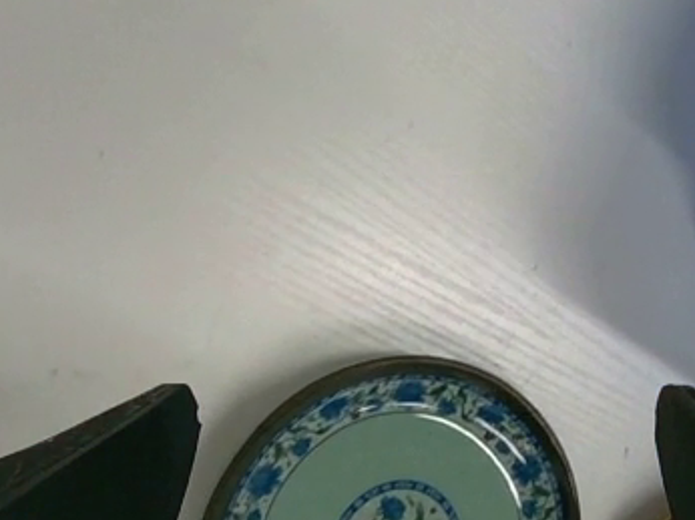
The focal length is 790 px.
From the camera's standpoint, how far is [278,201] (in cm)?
28.3

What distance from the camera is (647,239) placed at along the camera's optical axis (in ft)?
1.082

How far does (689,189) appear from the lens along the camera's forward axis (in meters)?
0.337

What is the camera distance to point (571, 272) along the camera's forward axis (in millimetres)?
317

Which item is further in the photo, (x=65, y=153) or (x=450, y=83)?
(x=450, y=83)

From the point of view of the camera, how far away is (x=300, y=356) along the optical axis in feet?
0.927

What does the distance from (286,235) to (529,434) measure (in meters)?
0.119

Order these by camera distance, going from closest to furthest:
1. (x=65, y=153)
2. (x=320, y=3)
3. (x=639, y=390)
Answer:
(x=65, y=153) → (x=320, y=3) → (x=639, y=390)

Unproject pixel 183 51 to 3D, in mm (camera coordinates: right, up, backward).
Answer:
(-53, 68, -275)

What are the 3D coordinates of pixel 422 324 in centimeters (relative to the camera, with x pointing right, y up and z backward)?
(2.9, -2.4, -29.7)

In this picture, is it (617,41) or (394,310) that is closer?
(394,310)

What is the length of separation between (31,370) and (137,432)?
0.488 ft

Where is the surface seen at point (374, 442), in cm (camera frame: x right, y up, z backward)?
(1.0, -6.7, -28.6)

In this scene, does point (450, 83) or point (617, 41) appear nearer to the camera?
point (450, 83)

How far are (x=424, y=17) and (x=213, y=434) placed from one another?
170mm

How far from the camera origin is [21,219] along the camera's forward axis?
0.849 feet

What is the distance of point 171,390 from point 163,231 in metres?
0.135

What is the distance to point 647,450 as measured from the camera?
32.7 cm

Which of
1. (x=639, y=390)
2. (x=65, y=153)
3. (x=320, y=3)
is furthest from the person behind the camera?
(x=639, y=390)

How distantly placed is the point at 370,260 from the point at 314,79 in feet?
0.220

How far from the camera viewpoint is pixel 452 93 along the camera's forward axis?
30.3 cm

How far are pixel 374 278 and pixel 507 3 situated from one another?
122 millimetres

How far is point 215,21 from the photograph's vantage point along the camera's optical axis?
278mm
